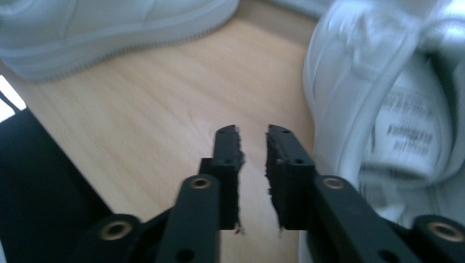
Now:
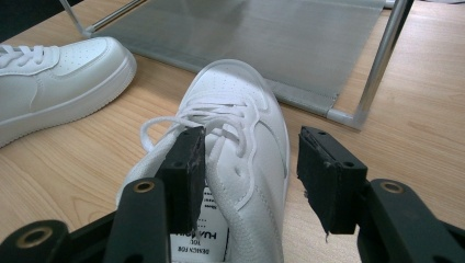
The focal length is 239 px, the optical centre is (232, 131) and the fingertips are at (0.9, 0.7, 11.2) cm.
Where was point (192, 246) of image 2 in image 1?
[409, 146]
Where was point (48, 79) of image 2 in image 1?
out of view
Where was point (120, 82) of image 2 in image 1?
[227, 8]
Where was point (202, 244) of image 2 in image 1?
[419, 145]
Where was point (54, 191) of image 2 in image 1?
[167, 103]
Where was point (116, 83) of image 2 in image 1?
[224, 9]
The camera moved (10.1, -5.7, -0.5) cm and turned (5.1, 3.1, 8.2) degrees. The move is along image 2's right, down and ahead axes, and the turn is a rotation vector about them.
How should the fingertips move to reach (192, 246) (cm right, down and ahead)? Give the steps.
In image 1: (409, 146)
Lens distortion: small
Corrected for the turn = (409, 146) rotated by (-5.1, -3.1, -8.2) degrees = (392, 143)
Shift in x = 392 − 192 = 200 px
Pixels from centre = 392 − 232 = 160 px
Depth = (focal length × move right − pixels from centre × move ahead) ÷ shift = (239 × 10.1 − 160 × (-0.5)) ÷ 200 = (2413.9 − (-80)) ÷ 200 = 2493.9 ÷ 200 = 12.5 cm
Right of the camera = (x − centre x) × depth ÷ focal length = (192 − 232) × 12.5 ÷ 239 = -2.1 cm
Down from the camera = (y − centre y) × depth ÷ focal length = (246 − 131) × 12.5 ÷ 239 = 6.0 cm
From the fingertips = (right, down, depth) − fingertips = (-2.1, 6.0, 12.5) − (0.9, 0.7, 11.2) = (-3.0, 5.3, 1.3) cm
Is that point where the fingertips would close? no
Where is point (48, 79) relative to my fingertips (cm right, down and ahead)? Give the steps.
In image 1: out of view, so can't triangulate
Depth by eye ≈ 26.2 cm
Right of the camera = (x − centre x) × depth ÷ focal length = (48 − 232) × 26.2 ÷ 239 = -20.2 cm
Down from the camera = (y − centre y) × depth ÷ focal length = (79 − 131) × 26.2 ÷ 239 = -5.7 cm
From the fingertips = (right, down, depth) − fingertips = (-20.2, -5.7, 26.2) − (0.9, 0.7, 11.2) = (-21.1, -6.4, 15.0) cm
Is that point where the fingertips would close? no
